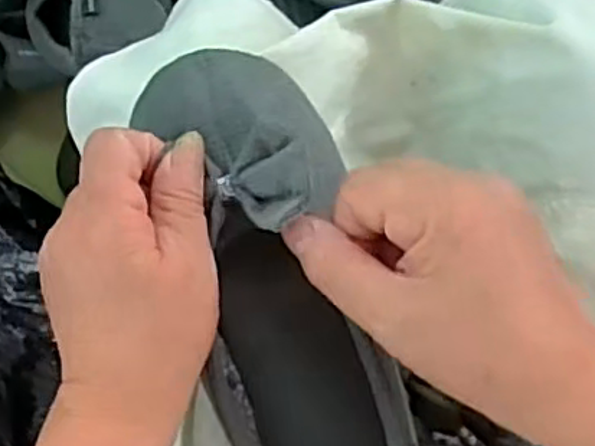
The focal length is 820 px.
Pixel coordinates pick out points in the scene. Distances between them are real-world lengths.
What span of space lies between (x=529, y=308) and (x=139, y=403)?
0.472 ft

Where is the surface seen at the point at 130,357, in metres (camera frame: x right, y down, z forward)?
(-0.064, 0.050, 0.307)

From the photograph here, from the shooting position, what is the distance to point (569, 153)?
1.332 ft

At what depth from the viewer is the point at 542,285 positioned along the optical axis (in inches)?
12.32

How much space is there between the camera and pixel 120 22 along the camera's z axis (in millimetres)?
553

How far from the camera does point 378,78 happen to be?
0.461 m

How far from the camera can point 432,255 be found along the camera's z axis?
0.309m

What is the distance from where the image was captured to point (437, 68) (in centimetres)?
45.1

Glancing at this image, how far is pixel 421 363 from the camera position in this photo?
31.4 cm

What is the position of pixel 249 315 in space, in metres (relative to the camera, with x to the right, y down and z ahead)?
(-0.025, 0.043, 0.397)

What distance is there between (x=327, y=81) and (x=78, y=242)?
17.7 cm

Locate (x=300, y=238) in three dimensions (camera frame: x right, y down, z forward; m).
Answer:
(-0.001, 0.005, 0.339)

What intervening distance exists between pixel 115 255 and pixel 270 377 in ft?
0.400

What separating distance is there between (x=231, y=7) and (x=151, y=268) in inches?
7.75

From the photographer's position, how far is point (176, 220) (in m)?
0.333

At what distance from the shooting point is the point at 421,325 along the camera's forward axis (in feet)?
1.024

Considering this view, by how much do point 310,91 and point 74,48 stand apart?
20.8 cm
